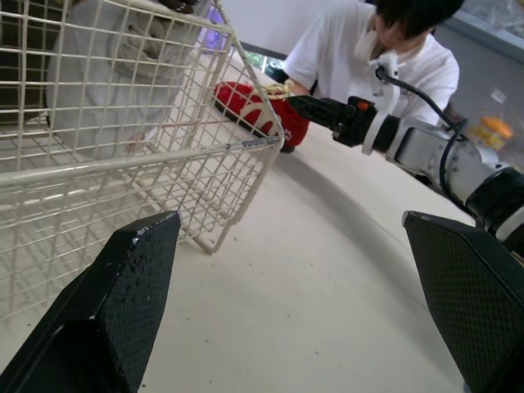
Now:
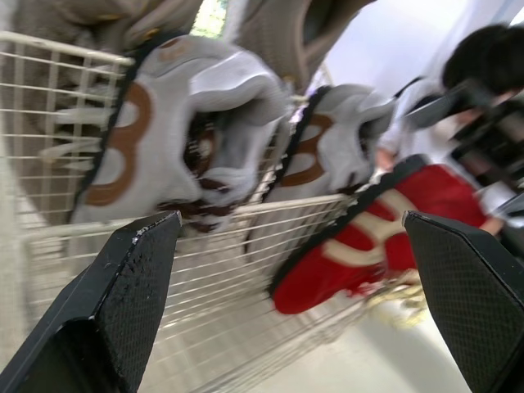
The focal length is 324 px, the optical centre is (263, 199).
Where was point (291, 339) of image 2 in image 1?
hidden
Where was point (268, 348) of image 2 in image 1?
hidden
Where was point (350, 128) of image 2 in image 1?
out of view
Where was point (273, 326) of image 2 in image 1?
hidden
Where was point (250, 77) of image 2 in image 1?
out of view
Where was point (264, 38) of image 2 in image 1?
out of view
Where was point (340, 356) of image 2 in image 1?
[223, 267]
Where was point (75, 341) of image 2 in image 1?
on the gripper
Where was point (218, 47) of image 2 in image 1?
out of view
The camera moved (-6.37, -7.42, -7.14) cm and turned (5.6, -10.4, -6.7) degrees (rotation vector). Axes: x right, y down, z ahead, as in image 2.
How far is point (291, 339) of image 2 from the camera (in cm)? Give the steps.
Same point in image 1: hidden, so can't triangulate
Depth: about 28.2 cm
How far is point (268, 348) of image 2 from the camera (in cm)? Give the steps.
Same point in image 1: hidden, so can't triangulate
Depth: about 26.5 cm
